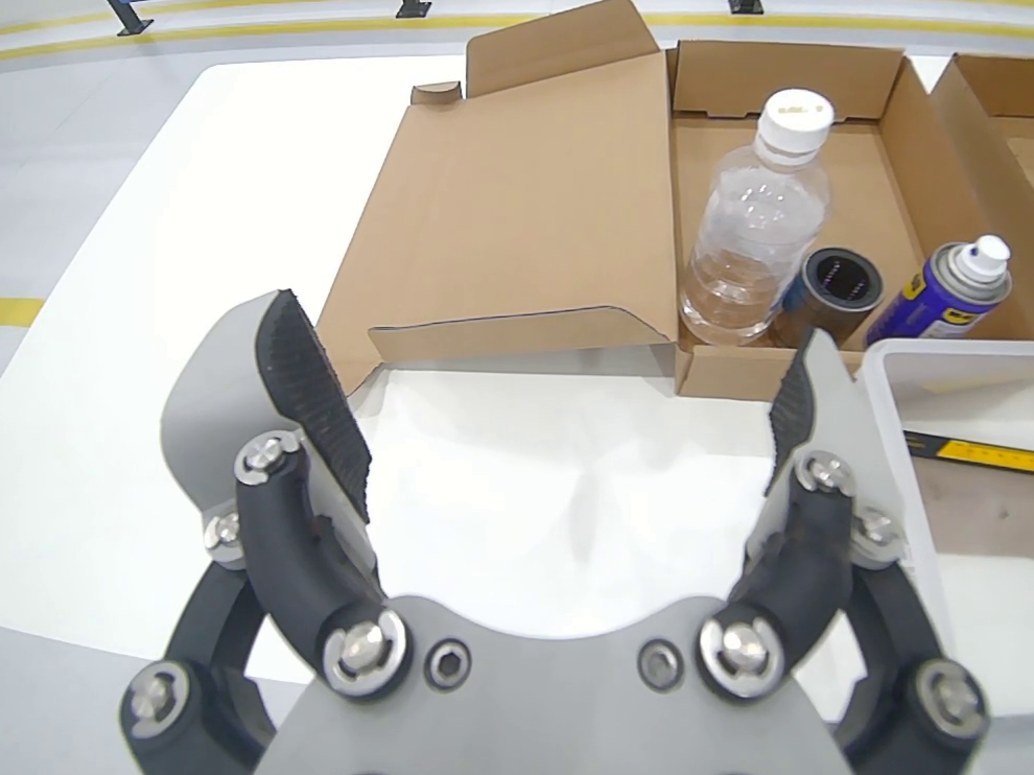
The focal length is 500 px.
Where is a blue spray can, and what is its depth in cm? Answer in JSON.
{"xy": [961, 283], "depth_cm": 27.2}
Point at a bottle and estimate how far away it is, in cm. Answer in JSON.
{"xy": [766, 214], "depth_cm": 25.8}
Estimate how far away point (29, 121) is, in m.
1.954
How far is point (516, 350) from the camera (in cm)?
31.1
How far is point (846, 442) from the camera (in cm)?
9.1
